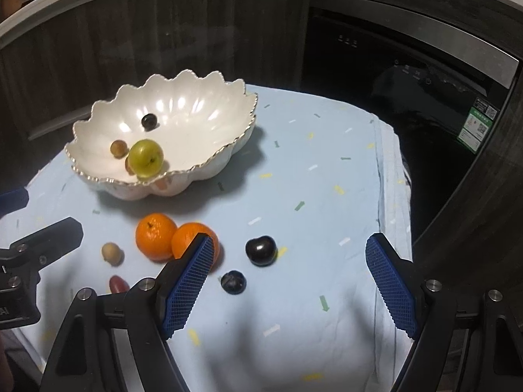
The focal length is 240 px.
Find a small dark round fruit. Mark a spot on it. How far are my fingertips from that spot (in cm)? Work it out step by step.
Where the fingertips would meet: at (290, 235), depth ≈ 12.9 cm
Small dark round fruit: at (261, 249), depth ≈ 20.1 cm
Ahead = object depth − fingertip depth = 20.1 − 12.9 = 7.2 cm
Right of the fingertips ≈ -2.5 cm
Down from the fingertips ≈ 3.4 cm
Distance = √(ahead² + right² + down²) = √(7.2² + (-2.5)² + 3.4²) = 8.3 cm
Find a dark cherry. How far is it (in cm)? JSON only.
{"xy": [149, 121], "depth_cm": 33.5}
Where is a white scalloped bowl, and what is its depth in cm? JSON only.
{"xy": [207, 119], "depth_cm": 37.1}
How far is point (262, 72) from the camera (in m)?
0.73
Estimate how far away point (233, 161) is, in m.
0.32
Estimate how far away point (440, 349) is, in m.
0.04
